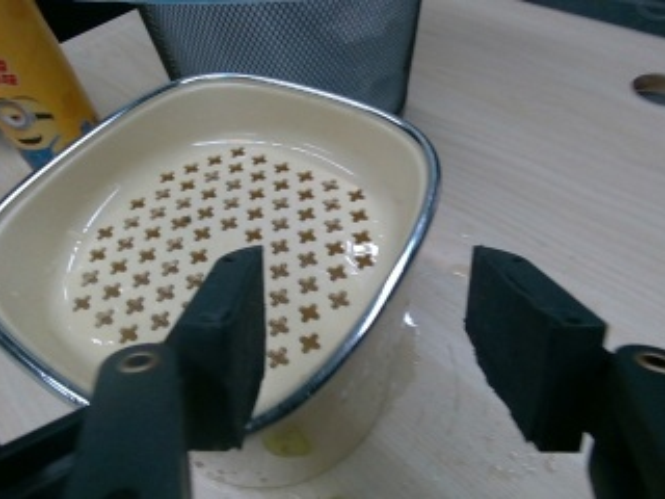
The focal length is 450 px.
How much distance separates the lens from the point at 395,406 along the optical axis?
9.28 inches

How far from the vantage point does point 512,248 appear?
292 millimetres

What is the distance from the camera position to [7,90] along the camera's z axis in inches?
11.45

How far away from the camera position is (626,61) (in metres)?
0.414

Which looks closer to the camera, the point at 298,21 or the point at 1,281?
the point at 1,281

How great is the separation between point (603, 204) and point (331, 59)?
0.209 m

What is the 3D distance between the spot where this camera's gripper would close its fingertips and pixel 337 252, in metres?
0.058

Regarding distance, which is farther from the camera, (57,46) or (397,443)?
(57,46)

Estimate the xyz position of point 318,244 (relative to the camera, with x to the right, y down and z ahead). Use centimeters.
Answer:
(-0.5, -0.2, 17.1)

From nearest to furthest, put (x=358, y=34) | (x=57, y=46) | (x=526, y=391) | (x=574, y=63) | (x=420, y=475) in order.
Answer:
(x=526, y=391) → (x=420, y=475) → (x=358, y=34) → (x=57, y=46) → (x=574, y=63)

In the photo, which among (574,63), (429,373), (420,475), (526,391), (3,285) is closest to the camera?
(526,391)

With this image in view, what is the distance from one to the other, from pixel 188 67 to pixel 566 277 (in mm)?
274

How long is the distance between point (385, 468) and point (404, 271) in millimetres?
147

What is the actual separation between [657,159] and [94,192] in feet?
1.223

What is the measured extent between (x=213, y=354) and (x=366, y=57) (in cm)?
27.1

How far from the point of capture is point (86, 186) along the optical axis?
0.607ft

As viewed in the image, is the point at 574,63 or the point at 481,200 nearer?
the point at 481,200

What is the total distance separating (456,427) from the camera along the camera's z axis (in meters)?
0.227

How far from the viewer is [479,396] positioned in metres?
0.236

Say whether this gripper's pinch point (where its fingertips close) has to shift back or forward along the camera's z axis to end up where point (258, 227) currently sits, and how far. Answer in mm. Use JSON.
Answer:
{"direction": "forward", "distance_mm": 66}

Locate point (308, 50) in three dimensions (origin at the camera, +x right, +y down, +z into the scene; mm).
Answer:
(-15, -121, 275)

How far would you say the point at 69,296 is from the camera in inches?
6.48

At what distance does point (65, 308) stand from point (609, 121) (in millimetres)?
399

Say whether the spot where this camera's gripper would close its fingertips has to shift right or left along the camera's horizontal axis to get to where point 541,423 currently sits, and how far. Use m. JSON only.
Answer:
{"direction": "right", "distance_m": 0.027}

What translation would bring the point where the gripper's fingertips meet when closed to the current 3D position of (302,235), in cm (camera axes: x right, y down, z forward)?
(-1.9, -1.2, 6.4)

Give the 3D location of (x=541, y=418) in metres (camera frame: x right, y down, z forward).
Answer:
(0.034, 0.028, 0.074)

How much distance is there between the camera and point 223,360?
0.072 meters
